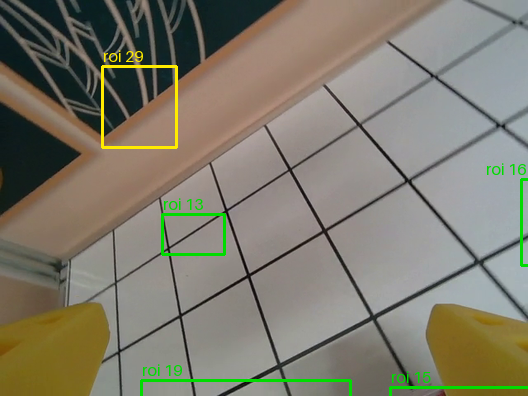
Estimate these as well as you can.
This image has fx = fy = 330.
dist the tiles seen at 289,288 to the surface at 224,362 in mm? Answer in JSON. {"estimate_mm": 100}
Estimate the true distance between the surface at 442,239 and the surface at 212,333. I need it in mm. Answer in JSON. {"estimate_mm": 252}
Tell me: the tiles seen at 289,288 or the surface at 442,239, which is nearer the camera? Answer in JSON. {"estimate": "surface at 442,239"}
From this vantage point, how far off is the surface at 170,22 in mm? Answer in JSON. {"estimate_mm": 374}
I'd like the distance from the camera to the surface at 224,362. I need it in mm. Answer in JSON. {"estimate_mm": 334}
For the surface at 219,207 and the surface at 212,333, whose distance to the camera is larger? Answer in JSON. {"estimate": "surface at 219,207"}
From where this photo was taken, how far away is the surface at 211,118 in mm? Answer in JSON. {"estimate_mm": 476}
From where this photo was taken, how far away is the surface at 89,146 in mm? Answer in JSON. {"estimate_mm": 452}
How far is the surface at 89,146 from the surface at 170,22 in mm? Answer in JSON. {"estimate_mm": 204}
